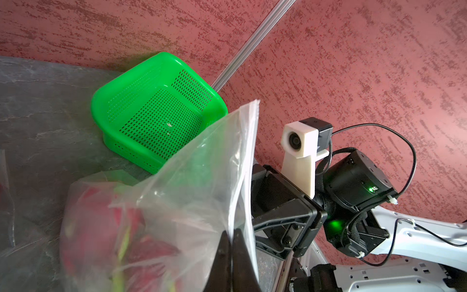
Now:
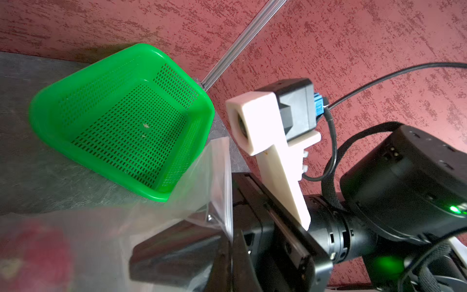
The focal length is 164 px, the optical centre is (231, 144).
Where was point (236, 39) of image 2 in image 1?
[242, 46]
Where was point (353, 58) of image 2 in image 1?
[351, 57]
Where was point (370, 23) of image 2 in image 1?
[365, 26]
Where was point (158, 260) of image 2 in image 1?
moved
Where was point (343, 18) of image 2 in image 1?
[340, 22]
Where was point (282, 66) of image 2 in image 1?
[287, 68]
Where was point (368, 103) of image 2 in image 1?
[368, 96]
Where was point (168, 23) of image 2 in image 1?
[186, 34]
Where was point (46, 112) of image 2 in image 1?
[102, 108]
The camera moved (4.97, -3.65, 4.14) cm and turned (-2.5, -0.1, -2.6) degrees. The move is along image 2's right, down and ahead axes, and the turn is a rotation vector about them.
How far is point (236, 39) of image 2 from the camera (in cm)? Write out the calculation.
Match in image 1: (242, 46)
Lens distortion: small, but non-square pixels can throw off triangulation
Depth by eye ≈ 66.1 cm
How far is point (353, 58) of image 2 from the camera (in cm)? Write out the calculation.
Match in image 1: (351, 57)
Lens distortion: small, but non-square pixels can throw off triangulation
Depth by eye ≈ 51.9 cm
